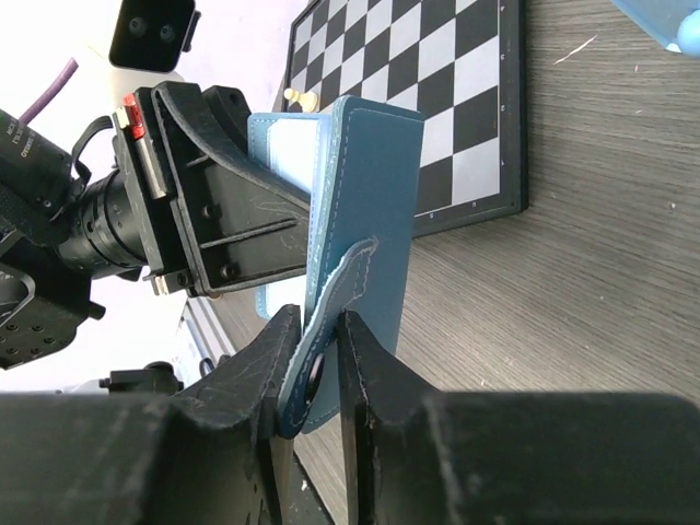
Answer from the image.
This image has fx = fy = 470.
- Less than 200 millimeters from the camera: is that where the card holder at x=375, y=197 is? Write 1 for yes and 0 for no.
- 1
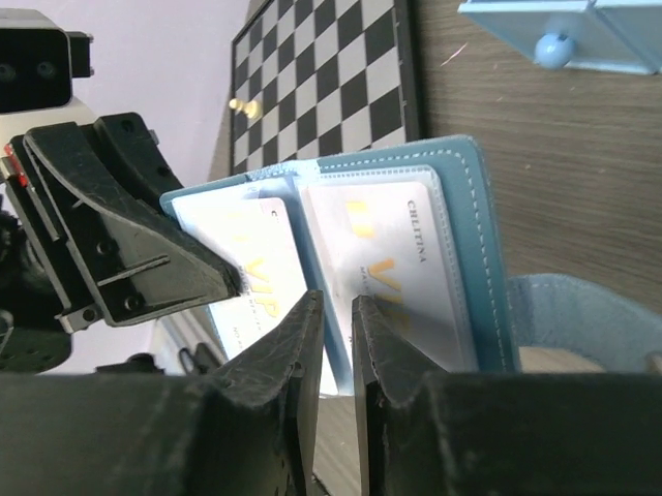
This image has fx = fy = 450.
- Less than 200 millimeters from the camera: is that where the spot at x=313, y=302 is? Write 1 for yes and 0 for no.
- 1
